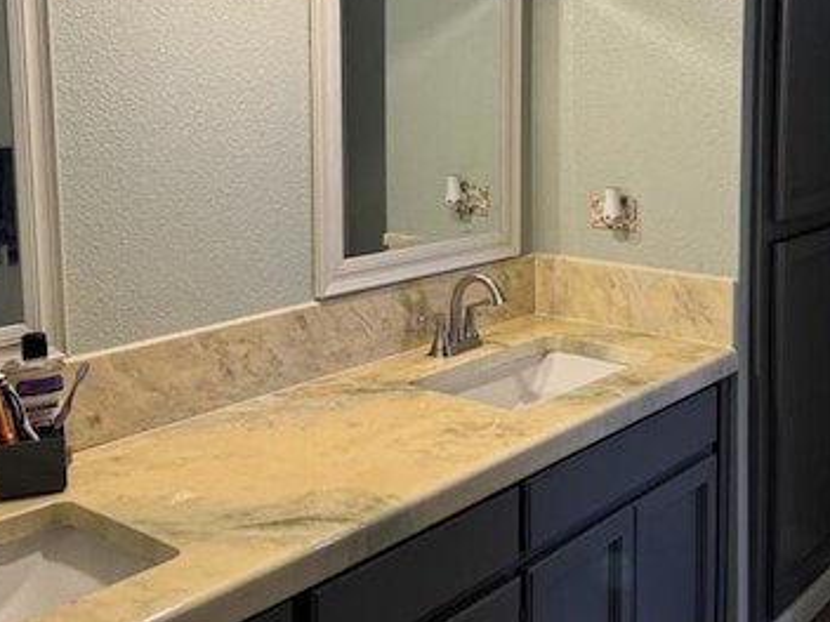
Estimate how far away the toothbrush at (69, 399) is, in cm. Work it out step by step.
Edges: (87, 360), (56, 428)
Actual size across the view ≈ 12.0 cm
Size in pixels = √((87 - 56)² + (428 - 360)²) = 75 px
Focal length ≈ 1030 px
Distance from the camera = focal length · actual size / size in pixels = 1030 · 12.0 / 75 = 164.8 cm
